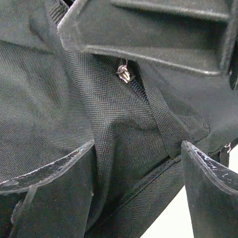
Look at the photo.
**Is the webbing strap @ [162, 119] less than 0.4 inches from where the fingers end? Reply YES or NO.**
NO.

